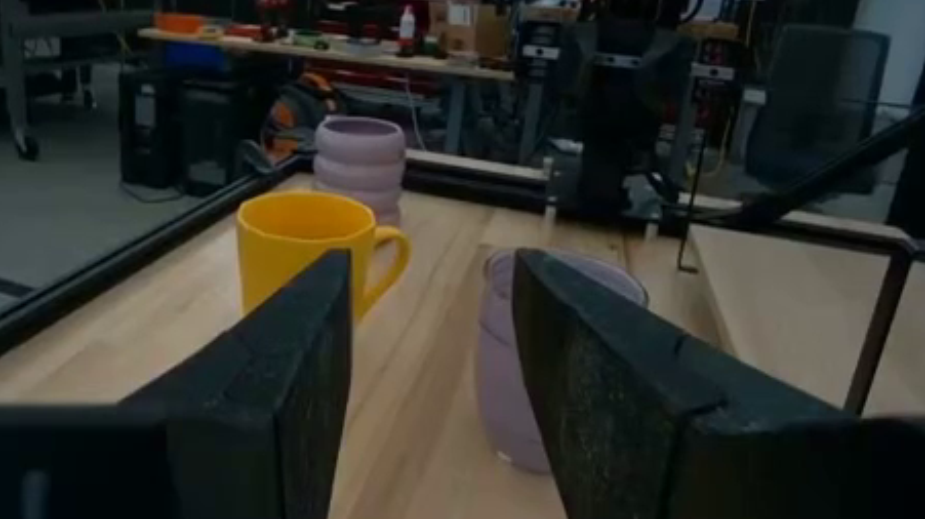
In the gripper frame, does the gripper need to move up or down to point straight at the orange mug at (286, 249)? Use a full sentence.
To aim directly at the orange mug at (286, 249), the end effector must shift, in its own frame, down.
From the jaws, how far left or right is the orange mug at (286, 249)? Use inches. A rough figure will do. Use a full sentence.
For the fingers to line up with the orange mug at (286, 249), the hand should shift 3 inches left.
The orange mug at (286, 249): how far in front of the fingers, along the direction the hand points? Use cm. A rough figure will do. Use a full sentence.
The approach depth from the fingertips to the orange mug at (286, 249) is about 26 centimetres.
